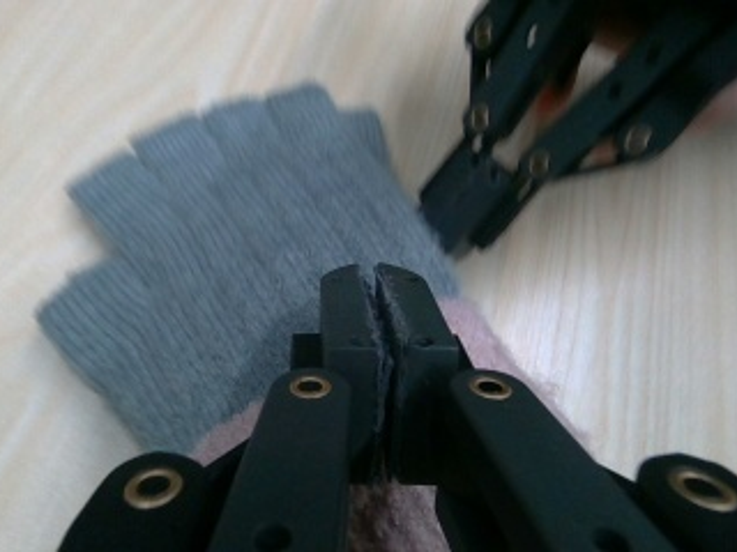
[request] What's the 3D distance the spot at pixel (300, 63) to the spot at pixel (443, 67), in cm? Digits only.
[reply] 6.1
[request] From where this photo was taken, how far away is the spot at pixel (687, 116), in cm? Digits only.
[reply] 11.7
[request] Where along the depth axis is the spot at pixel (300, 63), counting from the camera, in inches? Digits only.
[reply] 8.1
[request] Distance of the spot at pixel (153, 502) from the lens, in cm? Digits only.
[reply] 5.2
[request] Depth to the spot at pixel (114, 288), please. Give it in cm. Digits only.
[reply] 13.1
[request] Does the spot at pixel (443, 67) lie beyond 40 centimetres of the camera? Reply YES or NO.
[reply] NO
